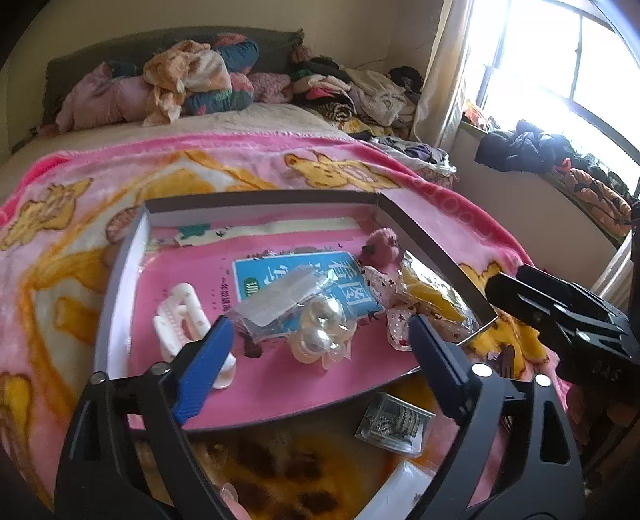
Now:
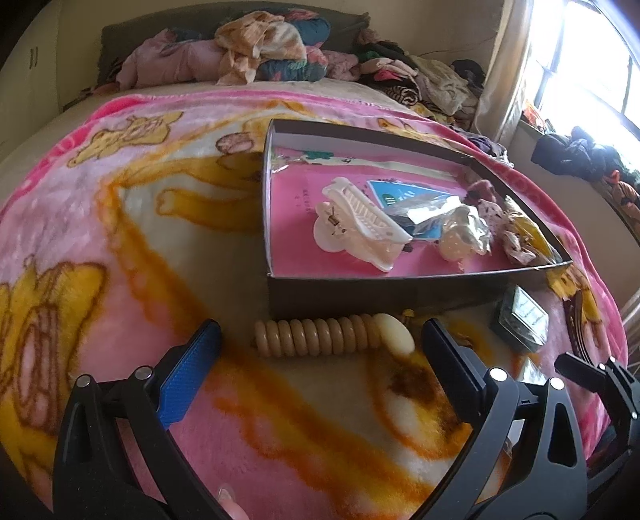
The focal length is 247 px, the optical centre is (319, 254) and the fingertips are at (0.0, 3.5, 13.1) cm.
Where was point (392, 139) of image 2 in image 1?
[276, 195]
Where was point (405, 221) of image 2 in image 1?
[248, 327]
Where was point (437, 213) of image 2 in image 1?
[289, 307]
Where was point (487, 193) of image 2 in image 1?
[384, 247]
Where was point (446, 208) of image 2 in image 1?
[308, 294]
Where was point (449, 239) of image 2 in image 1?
[295, 346]
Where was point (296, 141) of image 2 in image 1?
[172, 218]
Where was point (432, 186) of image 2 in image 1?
[319, 245]
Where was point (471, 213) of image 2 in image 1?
[331, 305]
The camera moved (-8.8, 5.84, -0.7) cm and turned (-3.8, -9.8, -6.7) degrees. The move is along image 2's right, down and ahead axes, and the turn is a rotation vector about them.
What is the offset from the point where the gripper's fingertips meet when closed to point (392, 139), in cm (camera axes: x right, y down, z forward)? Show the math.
In image 1: (276, 195)
Lens distortion: too large to triangulate
Depth ≈ 28.2 cm
Right of the camera ≈ 9.4 cm
Down from the camera ≈ -14.8 cm
From the fingertips = (right, down, depth) - fingertips = (9.4, -14.8, 28.2) - (0.0, 3.5, 13.1) = (9.4, -18.3, 15.1) cm
Is that point where the fingertips would close? no
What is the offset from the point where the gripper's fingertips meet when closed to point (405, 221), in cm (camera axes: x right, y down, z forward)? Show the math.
In image 1: (248, 327)
Lens distortion: small
Corrected for the turn = (248, 327) rotated by (3.8, 9.8, 6.7) degrees = (286, 301)
Parallax in x = 286 - 405 = -119 px
Pixels from centre = 286 - 319 = -33 px
Depth = (focal length × move right - pixels from centre × move ahead) / parallax = (247 × (-8.8) - (-33) × (-0.7)) / (-119) = (-2173.6 - 23.1) / (-119) = -2196.7 / (-119) = 18.5 cm
Right of the camera ≈ 6.7 cm
Down from the camera ≈ -2.6 cm
From the fingertips = (right, down, depth) - fingertips = (6.7, -2.6, 18.5) - (0.0, 3.5, 13.1) = (6.7, -6.1, 5.4) cm
Is that point where the fingertips would close? no
